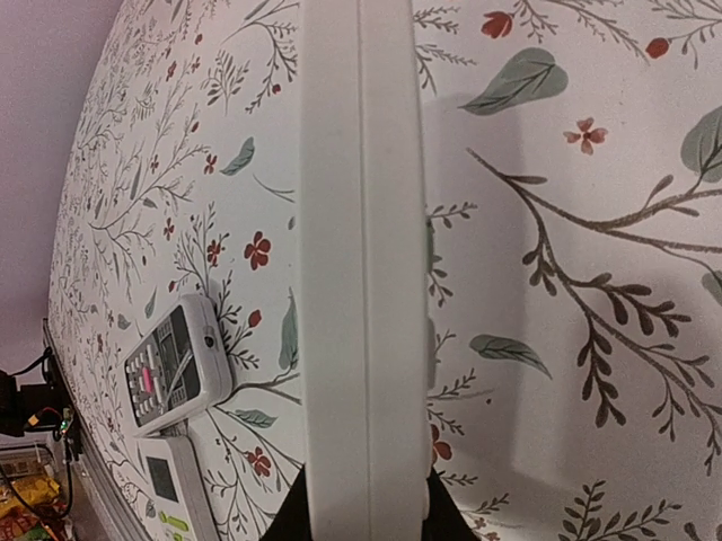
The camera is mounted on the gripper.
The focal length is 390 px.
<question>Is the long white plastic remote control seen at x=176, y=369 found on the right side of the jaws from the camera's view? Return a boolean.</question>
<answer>false</answer>
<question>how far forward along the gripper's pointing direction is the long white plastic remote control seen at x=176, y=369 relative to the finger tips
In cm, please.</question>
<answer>Around 7.1 centimeters forward.</answer>
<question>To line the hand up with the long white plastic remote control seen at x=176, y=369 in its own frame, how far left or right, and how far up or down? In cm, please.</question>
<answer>You'd move 9.2 centimeters left and 3.0 centimeters down.</answer>
